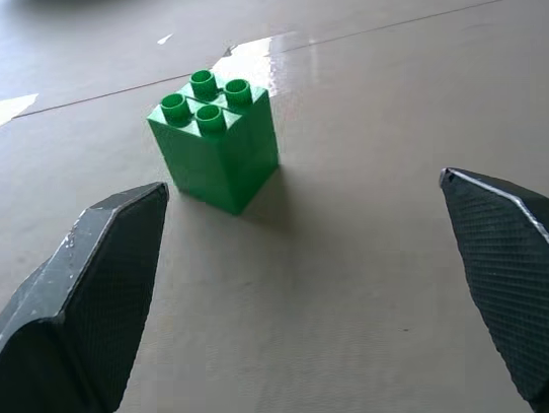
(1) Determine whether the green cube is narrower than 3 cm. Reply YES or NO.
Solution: NO
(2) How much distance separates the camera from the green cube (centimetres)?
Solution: 14.1 cm
